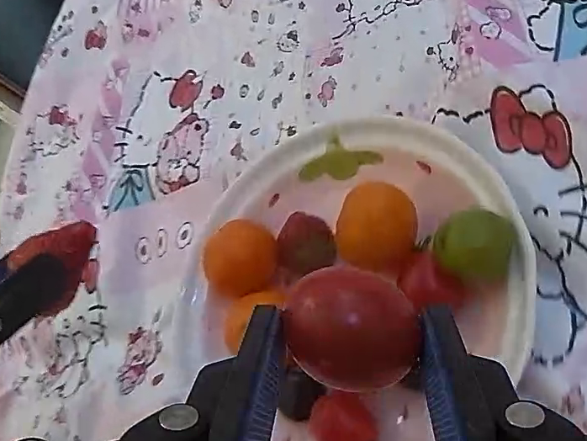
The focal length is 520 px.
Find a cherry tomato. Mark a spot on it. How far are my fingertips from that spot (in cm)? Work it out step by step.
Where the fingertips would meet: pixel (356, 330), depth ~ 12.9 cm
Cherry tomato: pixel (351, 328), depth ~ 10.9 cm
Forward = object depth - fingertip depth = 10.9 - 12.9 = -2.0 cm
Right of the fingertips ~ -0.1 cm
Down from the fingertips ~ -0.6 cm
Total distance = sqrt(forward**2 + right**2 + down**2) = sqrt((-2.0)**2 + (-0.1)**2 + (-0.6)**2) = 2.1 cm
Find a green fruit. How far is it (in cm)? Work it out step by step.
Position in the image: (473, 245)
Edge pixels: (434, 234), (510, 253)
Size in the image = sqrt((510 - 434)**2 + (253 - 234)**2) = 78 px
Actual size ~ 3.2 cm
Distance from the camera = focal length * actual size / size in the image = 520 * 3.2 / 78 = 21.3 cm
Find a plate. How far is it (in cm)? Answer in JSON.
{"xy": [421, 157], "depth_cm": 25.5}
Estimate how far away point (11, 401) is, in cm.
33.9
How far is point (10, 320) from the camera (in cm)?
14.9
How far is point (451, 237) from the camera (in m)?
0.21
